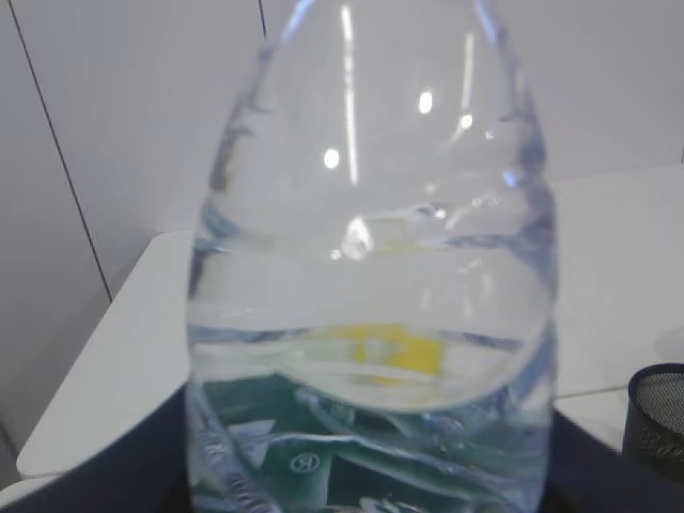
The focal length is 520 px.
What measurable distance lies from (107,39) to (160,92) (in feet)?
0.356

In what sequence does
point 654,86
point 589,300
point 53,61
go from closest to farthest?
point 589,300
point 53,61
point 654,86

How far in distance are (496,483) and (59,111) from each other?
37.75 inches

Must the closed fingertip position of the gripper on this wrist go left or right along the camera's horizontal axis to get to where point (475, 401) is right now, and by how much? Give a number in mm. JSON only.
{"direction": "right", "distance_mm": 23}

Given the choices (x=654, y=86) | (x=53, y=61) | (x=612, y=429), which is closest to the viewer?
(x=612, y=429)

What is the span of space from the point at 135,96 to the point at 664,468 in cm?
86.4

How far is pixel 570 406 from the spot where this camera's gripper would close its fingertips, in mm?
468

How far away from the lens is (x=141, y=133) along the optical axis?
91.4 cm

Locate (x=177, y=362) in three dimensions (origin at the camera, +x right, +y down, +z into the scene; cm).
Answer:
(-20.1, 15.2, 64.4)

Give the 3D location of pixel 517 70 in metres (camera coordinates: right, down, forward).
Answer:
(0.304, -0.293, 0.919)

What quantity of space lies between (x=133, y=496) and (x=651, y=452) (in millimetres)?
405

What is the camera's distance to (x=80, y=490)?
0.066 m

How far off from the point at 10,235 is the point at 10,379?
0.328 m

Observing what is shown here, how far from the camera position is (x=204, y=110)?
0.916 metres

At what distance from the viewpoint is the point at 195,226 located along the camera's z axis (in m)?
1.015

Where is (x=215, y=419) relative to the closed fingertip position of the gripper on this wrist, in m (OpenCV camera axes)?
(-0.024, -0.001, -0.030)

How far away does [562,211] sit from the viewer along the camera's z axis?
93.1 centimetres

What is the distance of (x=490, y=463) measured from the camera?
9.2cm

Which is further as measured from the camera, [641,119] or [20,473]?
[641,119]

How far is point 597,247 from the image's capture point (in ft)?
2.612

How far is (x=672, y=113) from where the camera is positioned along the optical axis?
1.025 m

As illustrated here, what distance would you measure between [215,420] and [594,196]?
3.326 ft

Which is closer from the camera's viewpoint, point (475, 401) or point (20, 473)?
point (475, 401)

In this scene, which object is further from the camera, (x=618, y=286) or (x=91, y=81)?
(x=91, y=81)

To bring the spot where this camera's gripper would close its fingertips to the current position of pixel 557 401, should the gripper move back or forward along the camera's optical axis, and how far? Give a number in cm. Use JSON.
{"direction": "forward", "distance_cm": 40.1}

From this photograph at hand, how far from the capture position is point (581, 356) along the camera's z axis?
22.74 inches

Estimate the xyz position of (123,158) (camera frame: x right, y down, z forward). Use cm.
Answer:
(-38.5, -14.0, 92.9)
